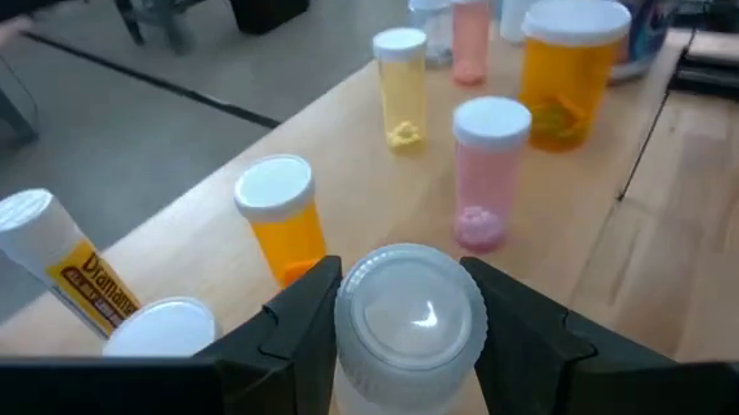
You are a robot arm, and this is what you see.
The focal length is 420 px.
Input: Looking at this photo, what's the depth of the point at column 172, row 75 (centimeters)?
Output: 280.2 cm
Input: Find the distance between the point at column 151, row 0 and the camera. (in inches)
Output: 114.3 in
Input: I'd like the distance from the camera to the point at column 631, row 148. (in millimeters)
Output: 220 mm
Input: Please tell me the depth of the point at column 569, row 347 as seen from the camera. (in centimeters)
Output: 6.2 cm
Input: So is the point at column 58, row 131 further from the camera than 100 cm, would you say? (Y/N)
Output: Y
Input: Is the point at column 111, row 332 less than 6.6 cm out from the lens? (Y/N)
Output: N
